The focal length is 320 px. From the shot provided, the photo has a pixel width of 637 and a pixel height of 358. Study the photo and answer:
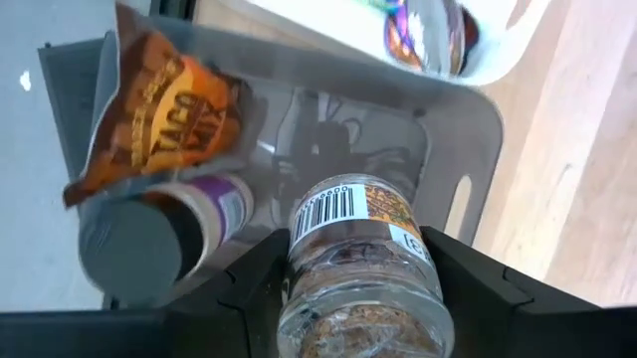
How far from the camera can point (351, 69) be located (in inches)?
6.91

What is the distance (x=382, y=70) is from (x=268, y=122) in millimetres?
99

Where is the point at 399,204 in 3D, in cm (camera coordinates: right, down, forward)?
(2.3, 0.7, 9.6)

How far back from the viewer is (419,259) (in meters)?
0.077

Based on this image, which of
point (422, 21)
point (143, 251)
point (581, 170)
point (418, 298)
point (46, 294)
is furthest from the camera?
point (46, 294)

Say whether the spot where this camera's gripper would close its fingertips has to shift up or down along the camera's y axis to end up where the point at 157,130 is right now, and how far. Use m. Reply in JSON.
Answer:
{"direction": "up", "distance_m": 0.042}

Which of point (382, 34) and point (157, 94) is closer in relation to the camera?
point (157, 94)

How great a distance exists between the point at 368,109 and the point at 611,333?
198 millimetres

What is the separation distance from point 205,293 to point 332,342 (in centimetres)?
2.8

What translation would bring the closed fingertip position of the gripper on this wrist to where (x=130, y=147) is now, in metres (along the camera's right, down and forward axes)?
(-0.088, -0.033, 0.022)

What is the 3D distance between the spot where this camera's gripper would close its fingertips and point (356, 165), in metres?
0.127

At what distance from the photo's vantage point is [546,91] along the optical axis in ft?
0.721

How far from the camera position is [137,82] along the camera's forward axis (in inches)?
4.92

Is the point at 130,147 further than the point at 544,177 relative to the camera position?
No

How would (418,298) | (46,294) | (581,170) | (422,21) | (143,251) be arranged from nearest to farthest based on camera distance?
(418,298) → (143,251) → (422,21) → (581,170) → (46,294)

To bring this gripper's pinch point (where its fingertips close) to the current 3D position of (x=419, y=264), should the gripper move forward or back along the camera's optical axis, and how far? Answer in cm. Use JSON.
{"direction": "back", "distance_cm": 3.5}

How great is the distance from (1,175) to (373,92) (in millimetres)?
293

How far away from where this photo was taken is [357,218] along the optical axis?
0.277ft

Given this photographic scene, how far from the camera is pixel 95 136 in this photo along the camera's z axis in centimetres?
11.7

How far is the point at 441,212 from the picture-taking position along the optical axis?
0.772 feet

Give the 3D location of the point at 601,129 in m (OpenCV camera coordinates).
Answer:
(0.195, -0.037, 0.221)

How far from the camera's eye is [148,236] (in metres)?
0.128

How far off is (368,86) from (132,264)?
155mm

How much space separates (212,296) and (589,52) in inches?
10.87

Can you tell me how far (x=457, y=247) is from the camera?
0.087 meters

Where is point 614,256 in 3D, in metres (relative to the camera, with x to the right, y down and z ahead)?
(0.214, 0.054, 0.233)

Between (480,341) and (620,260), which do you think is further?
(620,260)
